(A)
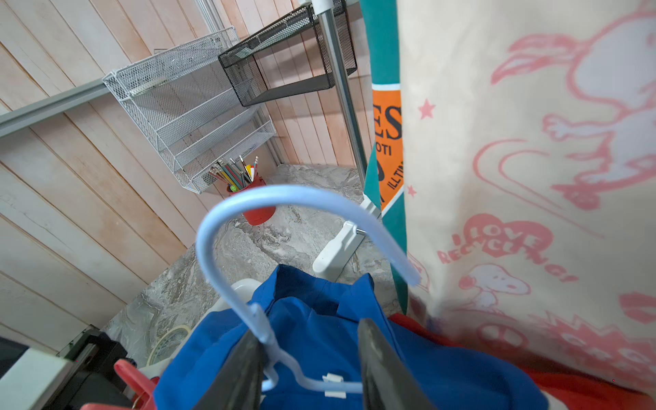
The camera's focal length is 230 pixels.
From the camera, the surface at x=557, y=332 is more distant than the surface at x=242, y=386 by 6.7 cm.
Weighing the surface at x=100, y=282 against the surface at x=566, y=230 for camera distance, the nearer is the surface at x=566, y=230.
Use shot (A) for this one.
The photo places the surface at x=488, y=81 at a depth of 8.2 cm.
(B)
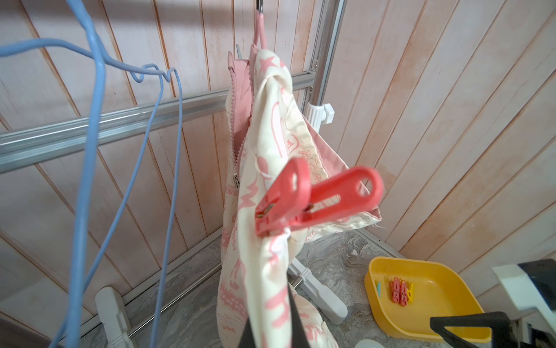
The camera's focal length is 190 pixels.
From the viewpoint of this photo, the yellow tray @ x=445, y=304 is 49.9 cm away.
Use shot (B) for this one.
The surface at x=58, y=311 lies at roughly 36.6 cm from the camera.
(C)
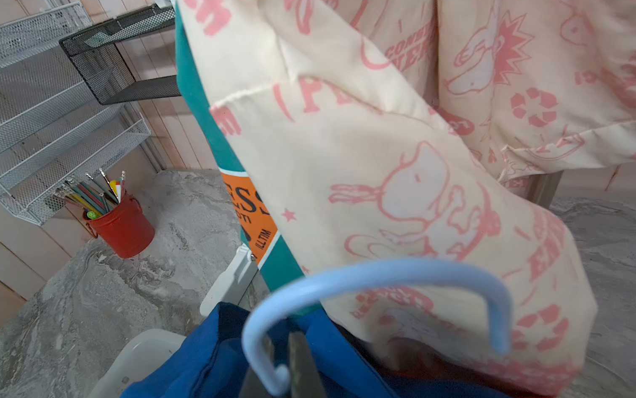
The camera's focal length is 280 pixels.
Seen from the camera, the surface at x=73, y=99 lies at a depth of 56.0 cm.
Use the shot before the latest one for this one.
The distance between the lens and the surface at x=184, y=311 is 43.3 cm.
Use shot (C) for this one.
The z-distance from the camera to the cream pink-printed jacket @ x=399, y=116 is 9.3 cm.
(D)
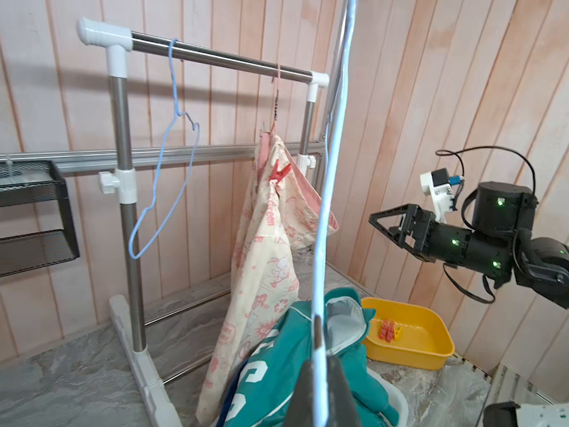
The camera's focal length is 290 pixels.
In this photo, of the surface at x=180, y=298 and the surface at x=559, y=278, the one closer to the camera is the surface at x=559, y=278.
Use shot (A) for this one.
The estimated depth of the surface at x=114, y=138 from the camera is 58.6 cm.
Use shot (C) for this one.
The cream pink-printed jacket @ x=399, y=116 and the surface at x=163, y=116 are 80.3 cm apart.
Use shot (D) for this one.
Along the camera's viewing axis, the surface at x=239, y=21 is 69.3 cm out.
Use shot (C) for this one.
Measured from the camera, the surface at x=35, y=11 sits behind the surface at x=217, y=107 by 45.9 cm.
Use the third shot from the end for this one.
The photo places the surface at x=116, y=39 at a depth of 26.4 cm.
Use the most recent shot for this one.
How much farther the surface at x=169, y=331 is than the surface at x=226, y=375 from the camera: 24.1 cm.
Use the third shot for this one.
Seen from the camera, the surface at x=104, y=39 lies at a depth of 49.4 cm.
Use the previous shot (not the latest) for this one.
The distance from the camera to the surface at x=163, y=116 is 72.8 cm.
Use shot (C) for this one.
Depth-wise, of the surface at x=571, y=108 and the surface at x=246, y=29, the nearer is the surface at x=246, y=29.
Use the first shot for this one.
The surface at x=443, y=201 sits 12.2 cm from the camera.
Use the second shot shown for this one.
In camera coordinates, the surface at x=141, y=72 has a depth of 27.4 cm.
